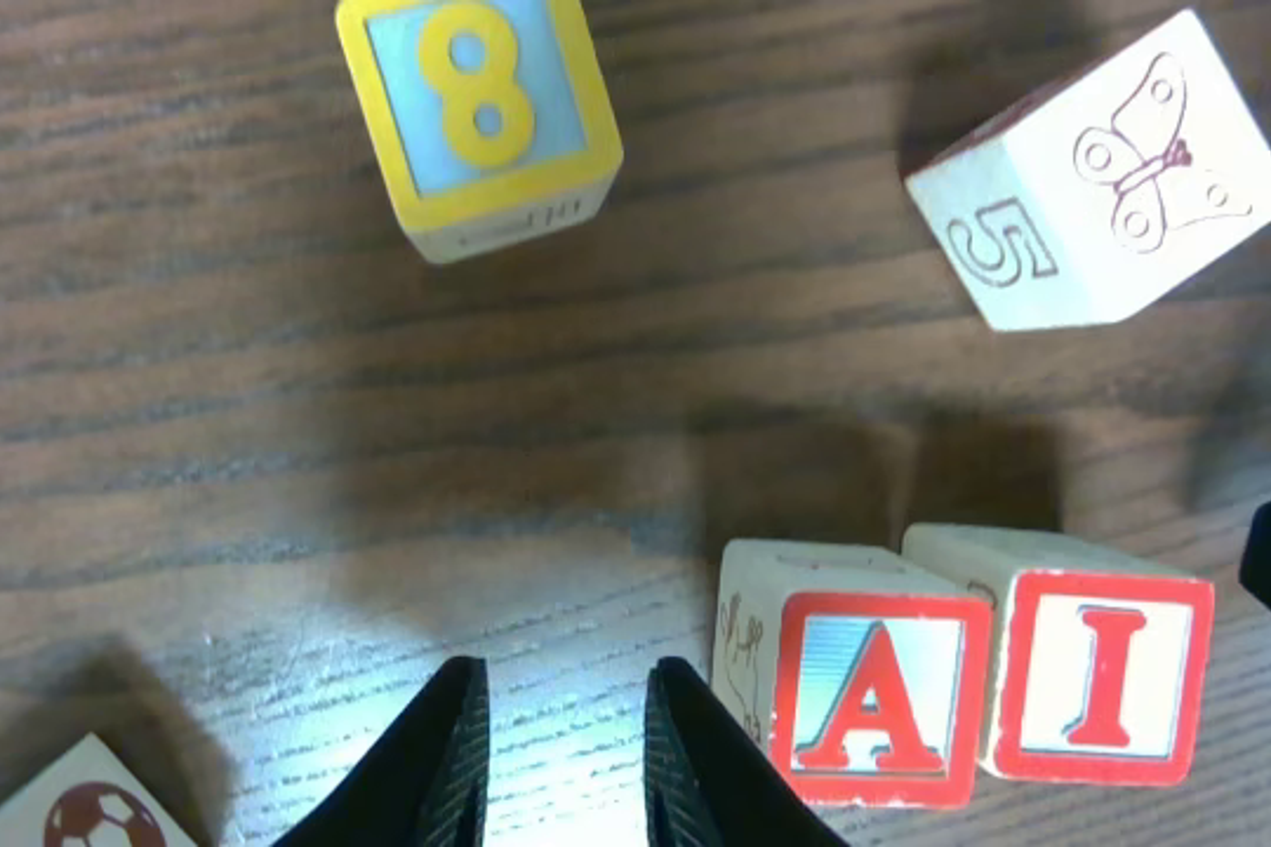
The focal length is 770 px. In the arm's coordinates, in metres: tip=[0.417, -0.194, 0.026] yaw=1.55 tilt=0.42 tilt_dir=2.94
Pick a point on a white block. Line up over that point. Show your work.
White block: pixel (81, 808)
Going straight down, the gripper lands at: (539, 614)
Gap right in the image ≈ -0.069 m
Gap up in the image ≈ -0.024 m
Image right, in the arm's axes = (cos(yaw), sin(yaw)) = (cos(1.55), sin(1.55)) = (0.021, 1.000)
Image up, in the arm's axes = (-sin(yaw), cos(yaw)) = (-1.000, 0.021)
Move = gap right × image right + gap up × image up = -0.069 × (0.021, 1.000) + (-0.024) × (-1.000, 0.021) = (0.023, -0.070) m
Target = tip + move = (0.417, -0.194) + (0.023, -0.070) = (0.440, -0.264) m
Length of the move = √(0.023² + (-0.070)²) = 0.074 m
Lined up to begin with (within 0.02 m)? 0.074 ≥ 0.02, so no
